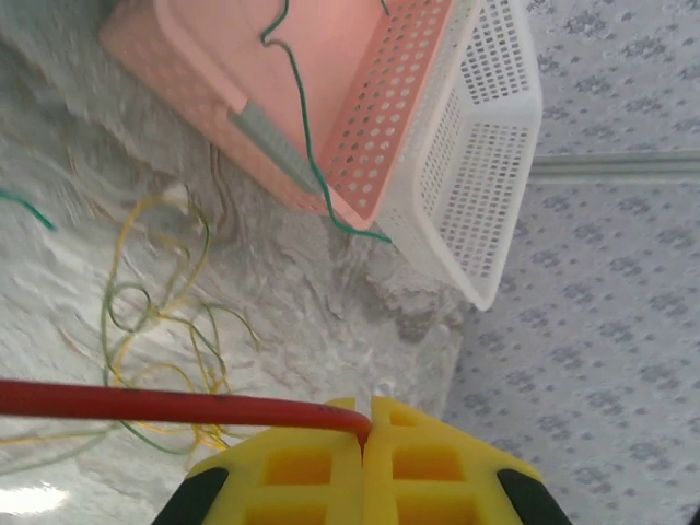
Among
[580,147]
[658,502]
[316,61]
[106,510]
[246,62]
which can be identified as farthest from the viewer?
[580,147]

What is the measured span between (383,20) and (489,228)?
0.939 ft

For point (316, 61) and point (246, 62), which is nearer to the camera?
point (246, 62)

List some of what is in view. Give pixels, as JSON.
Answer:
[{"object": "green cable", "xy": [305, 120]}, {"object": "red cable", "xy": [164, 405]}]

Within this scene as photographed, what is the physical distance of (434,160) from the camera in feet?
1.920

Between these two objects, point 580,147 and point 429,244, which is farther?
point 580,147

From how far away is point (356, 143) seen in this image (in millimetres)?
389

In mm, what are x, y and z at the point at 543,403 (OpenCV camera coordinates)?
(314, 234, 713)

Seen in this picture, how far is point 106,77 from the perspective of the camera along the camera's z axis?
0.251m

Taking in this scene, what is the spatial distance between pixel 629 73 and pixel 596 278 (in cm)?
32.9

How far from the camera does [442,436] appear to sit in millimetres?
73

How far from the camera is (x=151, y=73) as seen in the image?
250mm

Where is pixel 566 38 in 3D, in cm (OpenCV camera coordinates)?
(28.9, -30.8, 58.3)

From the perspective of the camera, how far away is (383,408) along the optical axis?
85 millimetres

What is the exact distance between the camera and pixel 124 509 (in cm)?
28.7

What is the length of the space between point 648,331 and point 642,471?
8.19 inches

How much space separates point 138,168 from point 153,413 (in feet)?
0.860

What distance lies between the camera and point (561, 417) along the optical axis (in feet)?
2.266
